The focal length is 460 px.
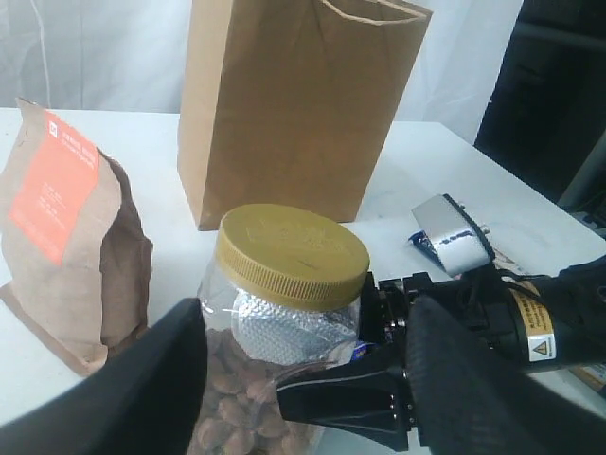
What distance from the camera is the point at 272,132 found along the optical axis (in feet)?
1.534

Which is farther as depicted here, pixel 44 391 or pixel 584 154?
pixel 584 154

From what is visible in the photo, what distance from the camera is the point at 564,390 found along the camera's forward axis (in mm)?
461

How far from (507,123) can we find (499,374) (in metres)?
2.608

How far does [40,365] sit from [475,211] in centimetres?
60.8

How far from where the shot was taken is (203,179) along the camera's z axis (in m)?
0.490

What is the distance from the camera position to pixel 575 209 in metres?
2.419

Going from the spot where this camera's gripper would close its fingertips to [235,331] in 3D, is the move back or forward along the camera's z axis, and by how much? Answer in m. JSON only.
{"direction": "forward", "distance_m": 0.118}

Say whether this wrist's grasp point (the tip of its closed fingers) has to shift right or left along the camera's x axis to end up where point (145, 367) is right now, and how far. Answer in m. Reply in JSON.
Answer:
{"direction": "left", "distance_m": 0.030}

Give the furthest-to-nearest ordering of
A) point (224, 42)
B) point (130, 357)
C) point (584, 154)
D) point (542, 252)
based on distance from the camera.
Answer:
point (584, 154) > point (542, 252) > point (224, 42) > point (130, 357)

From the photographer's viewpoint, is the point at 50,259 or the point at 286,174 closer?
the point at 50,259

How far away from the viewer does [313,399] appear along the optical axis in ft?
0.834

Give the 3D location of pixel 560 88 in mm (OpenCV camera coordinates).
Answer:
(1219, -555, 2226)

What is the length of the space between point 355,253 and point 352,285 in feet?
0.084

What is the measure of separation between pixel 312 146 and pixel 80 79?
48.8 cm

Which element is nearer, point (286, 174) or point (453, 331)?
point (453, 331)

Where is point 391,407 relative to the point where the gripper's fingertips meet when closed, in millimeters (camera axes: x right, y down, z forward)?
(47, 77, 136)

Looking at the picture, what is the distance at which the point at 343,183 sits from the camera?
0.567 metres

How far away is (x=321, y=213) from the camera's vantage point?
23.07 inches

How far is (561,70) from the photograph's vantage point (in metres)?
2.202

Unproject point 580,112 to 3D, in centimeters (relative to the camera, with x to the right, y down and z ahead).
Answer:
(129.9, -43.7, 219.6)

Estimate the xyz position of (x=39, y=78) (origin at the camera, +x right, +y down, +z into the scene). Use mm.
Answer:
(-417, -203, 747)

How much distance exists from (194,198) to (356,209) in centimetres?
21.0

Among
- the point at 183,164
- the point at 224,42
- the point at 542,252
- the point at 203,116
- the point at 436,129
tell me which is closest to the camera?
the point at 224,42

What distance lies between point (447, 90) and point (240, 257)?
0.961 meters

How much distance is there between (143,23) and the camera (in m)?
0.764

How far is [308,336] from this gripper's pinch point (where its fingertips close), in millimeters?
127
